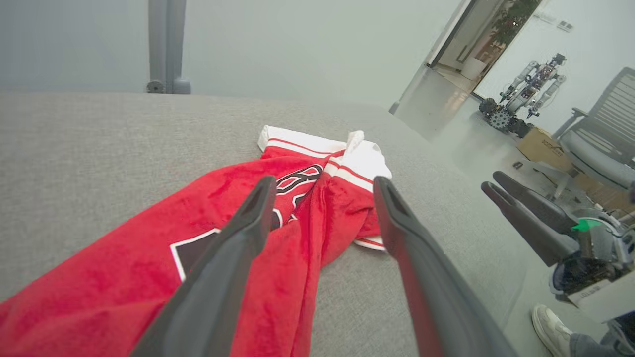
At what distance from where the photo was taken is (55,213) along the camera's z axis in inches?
6.65

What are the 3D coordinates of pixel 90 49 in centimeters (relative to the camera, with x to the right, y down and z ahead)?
(-45.4, -24.3, 46.2)

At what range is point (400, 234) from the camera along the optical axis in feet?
0.256

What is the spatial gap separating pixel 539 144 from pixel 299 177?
299.0cm

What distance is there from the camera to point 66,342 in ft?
0.348

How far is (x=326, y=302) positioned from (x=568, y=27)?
4.575m

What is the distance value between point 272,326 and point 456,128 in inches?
104.25

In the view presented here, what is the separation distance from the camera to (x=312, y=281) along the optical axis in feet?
0.560

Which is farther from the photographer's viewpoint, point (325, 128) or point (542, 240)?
point (325, 128)

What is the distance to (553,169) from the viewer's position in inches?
75.78

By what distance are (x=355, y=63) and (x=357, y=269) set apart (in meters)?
0.823

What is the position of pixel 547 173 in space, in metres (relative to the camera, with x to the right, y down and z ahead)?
(1.916, 0.020, 1.957)

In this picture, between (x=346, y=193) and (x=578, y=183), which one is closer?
(x=346, y=193)

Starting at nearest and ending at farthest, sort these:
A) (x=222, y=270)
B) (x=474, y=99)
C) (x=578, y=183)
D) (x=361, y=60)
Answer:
1. (x=222, y=270)
2. (x=361, y=60)
3. (x=578, y=183)
4. (x=474, y=99)

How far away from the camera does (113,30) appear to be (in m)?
0.463

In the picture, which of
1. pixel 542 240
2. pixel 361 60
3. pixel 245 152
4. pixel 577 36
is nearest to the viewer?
pixel 542 240

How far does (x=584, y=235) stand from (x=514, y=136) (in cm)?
345.3

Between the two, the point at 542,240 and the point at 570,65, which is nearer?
the point at 542,240

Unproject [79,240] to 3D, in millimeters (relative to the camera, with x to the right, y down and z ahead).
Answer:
(-167, 49, 163)

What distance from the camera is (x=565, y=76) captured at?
2832 mm

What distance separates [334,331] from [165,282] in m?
0.129

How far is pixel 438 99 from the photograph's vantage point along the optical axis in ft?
9.737

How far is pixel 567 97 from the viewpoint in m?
2.794
